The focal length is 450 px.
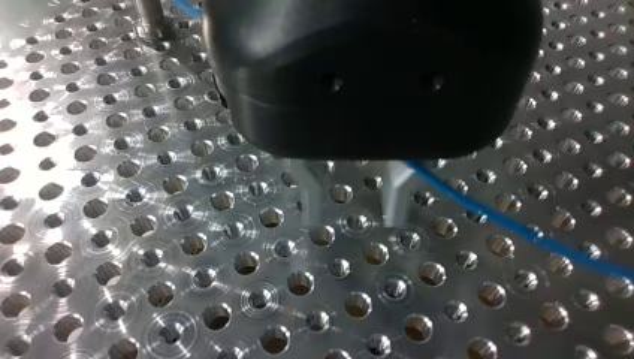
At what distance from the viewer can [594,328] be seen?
146mm

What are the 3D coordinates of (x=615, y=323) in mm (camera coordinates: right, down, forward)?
(95, 42, 147)

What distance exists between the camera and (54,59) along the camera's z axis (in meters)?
0.216

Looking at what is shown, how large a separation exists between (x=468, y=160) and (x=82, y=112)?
0.164m

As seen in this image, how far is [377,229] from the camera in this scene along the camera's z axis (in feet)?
0.543

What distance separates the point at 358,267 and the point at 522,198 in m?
0.072

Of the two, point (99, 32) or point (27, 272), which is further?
point (99, 32)

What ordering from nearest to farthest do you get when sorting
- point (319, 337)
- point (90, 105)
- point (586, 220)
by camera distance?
point (319, 337), point (586, 220), point (90, 105)

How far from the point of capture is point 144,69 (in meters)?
0.214

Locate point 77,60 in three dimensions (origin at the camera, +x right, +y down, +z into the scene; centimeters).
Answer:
(-11.6, -6.3, 21.5)

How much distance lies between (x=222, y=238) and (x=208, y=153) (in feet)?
0.136

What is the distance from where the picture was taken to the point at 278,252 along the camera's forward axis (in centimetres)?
16.0

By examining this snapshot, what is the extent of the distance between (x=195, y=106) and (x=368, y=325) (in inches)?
4.71

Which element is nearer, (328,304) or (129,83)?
(328,304)

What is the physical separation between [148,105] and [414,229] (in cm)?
12.6

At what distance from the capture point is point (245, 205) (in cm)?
17.0

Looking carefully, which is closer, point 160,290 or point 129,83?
point 160,290

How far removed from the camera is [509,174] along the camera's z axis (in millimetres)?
182

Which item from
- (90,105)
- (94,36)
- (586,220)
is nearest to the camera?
(586,220)

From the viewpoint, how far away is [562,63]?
0.224 m

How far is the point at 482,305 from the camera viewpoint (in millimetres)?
150

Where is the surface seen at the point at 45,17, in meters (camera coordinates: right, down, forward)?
(-0.143, -0.091, 0.234)
